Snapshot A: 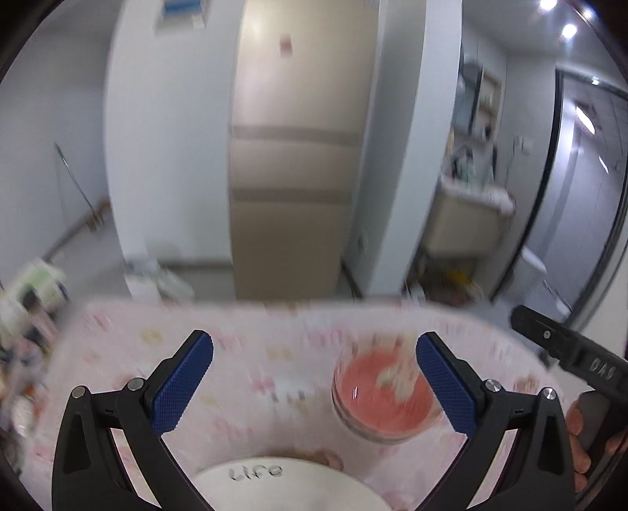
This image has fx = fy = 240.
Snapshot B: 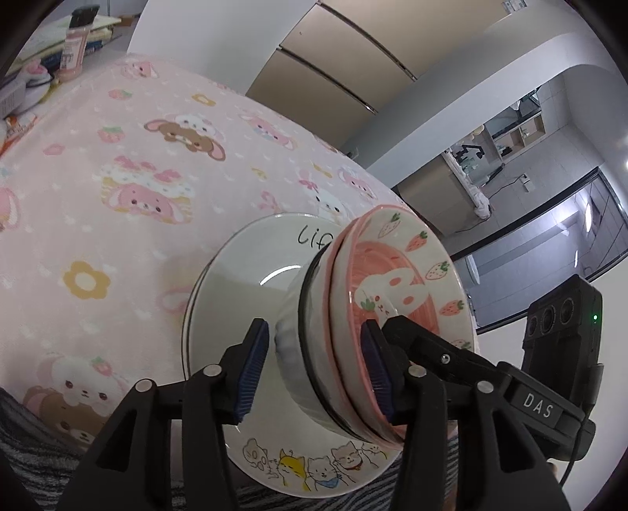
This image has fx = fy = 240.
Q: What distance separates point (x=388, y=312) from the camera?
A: Roughly 15.7 cm from the viewpoint.
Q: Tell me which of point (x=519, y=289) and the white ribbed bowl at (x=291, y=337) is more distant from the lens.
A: Point (x=519, y=289) sits farther back.
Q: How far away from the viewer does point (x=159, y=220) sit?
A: 15.2 cm or so.
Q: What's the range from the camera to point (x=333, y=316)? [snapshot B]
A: It's about 8.6 cm away.
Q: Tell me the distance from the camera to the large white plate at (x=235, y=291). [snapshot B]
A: 13.9 cm, roughly.
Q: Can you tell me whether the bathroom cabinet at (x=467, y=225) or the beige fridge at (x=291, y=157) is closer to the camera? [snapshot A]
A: Looks like the beige fridge.
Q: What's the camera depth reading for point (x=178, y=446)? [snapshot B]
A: 9.4 cm from the camera.
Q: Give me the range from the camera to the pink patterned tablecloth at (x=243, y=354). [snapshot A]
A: It's about 30.5 cm away.
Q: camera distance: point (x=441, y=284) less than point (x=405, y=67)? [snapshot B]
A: yes
